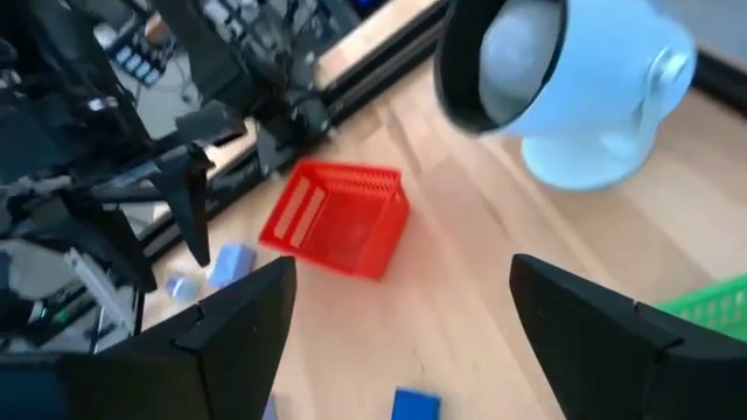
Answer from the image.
Q1. Along the horizontal axis, is the end effector left of the red basket at pixel (339, 216)? Write 1 for yes and 0 for no.
A1. 0

Q2. Does going left move the gripper toward the green basket at pixel (712, 307)? Write 1 for yes and 0 for no.
A2. 0

Q3. Which way along the left-right axis of the frame is the hand from the white lamp?
A3. Left.

Q4. Considering only the image's vertical axis, to reach the green basket at pixel (712, 307), which way does the red basket at pixel (339, 216) need to move?
A4. Down.

Q5. Compared with the white lamp, is the red basket at pixel (339, 216) farther from the camera or closer to it?
A5. Farther.

